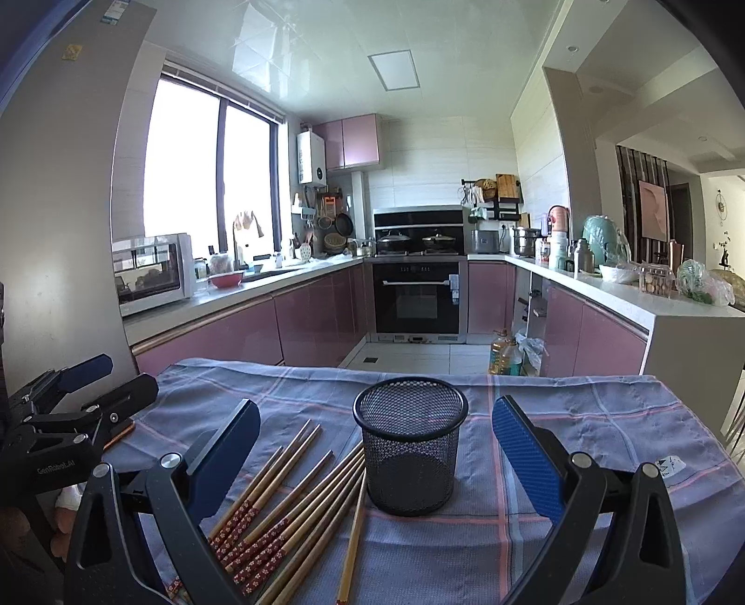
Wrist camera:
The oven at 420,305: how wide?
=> I'd estimate 0.78 meters.
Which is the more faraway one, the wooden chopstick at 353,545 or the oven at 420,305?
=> The oven is the more distant one.
